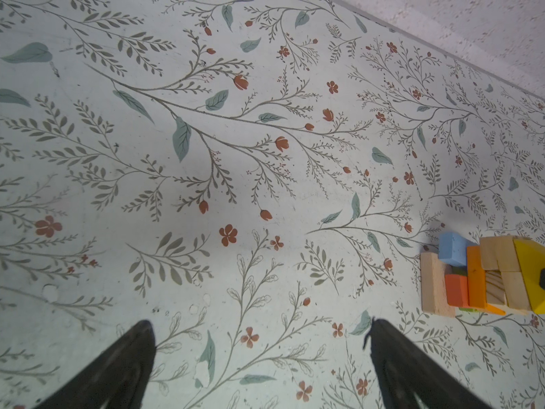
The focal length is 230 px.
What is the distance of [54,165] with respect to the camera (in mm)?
168

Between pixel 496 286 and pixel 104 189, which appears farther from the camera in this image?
pixel 496 286

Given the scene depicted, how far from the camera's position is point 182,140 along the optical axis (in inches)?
8.09

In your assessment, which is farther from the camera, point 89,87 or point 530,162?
point 530,162

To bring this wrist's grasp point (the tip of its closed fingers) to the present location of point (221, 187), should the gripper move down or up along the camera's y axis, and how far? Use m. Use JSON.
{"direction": "up", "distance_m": 0.065}

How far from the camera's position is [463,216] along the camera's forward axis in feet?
1.027

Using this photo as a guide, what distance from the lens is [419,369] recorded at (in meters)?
0.067

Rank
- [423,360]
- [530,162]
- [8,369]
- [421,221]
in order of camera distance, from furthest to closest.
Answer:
1. [530,162]
2. [421,221]
3. [8,369]
4. [423,360]

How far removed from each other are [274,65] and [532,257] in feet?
1.006

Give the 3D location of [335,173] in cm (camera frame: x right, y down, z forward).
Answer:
(6.9, -3.2, 25.6)

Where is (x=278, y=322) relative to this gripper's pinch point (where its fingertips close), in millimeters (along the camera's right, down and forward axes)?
(8, 45, 104)

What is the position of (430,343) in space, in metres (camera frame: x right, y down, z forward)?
(0.166, 0.136, 0.247)

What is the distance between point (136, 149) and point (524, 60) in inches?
27.29

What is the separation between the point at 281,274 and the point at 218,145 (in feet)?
0.416

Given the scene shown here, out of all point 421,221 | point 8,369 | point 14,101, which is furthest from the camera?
point 421,221

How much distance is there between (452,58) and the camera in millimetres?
398

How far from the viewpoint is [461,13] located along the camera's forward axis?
15.22 inches

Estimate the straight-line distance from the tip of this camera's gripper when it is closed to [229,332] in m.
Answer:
0.104

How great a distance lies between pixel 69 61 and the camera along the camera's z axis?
0.188m

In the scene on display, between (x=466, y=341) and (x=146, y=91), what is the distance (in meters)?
0.413

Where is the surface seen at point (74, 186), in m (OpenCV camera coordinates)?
(-0.150, -0.013, 0.169)

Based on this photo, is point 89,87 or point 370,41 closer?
point 89,87

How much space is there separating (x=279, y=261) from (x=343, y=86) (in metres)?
0.223

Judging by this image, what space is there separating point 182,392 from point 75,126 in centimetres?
20.7

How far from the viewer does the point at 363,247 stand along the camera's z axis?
0.246 m

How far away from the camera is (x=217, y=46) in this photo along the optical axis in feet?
0.793

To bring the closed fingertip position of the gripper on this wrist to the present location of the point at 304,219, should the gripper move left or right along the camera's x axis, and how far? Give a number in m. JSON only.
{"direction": "right", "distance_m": 0.034}
